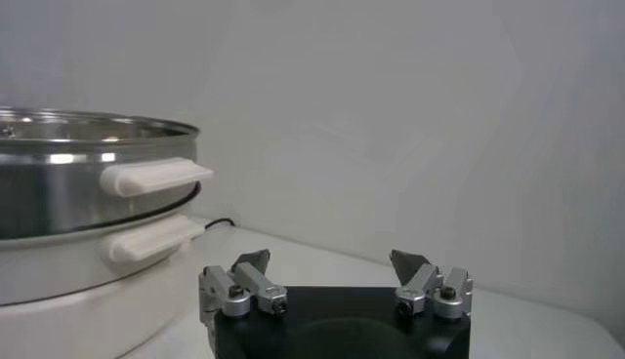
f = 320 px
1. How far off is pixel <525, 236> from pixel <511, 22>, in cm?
31.1 cm
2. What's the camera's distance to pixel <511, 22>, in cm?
43.9 cm
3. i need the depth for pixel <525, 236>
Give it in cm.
48.3 cm
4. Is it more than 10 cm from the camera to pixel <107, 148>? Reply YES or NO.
YES
